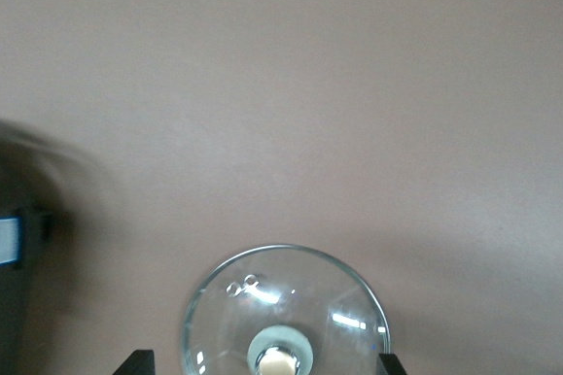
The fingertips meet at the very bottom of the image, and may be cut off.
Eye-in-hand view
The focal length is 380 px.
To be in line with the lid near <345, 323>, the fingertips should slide 7.3 cm right.
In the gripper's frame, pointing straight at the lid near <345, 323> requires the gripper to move down.
